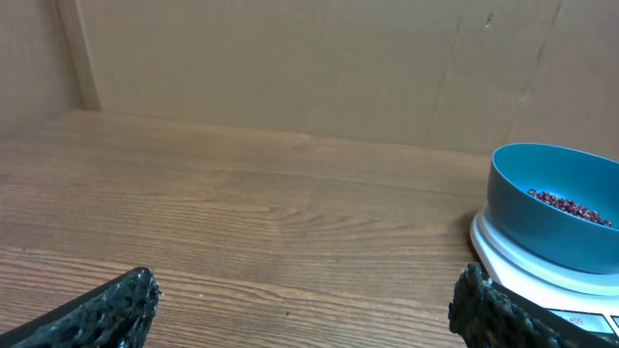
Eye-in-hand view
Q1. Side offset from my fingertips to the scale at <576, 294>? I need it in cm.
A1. Right: 24.0 centimetres.

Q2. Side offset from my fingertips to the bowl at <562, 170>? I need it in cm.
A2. Right: 30.1 centimetres.

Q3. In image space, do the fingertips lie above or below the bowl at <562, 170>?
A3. Below.

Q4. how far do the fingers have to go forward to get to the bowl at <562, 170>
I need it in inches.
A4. Approximately 10.5 inches.

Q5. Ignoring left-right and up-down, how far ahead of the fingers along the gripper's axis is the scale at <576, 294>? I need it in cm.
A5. Approximately 13.3 centimetres.

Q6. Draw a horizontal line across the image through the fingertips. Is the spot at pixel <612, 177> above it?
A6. Yes.

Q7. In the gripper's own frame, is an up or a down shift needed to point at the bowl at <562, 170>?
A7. Down.

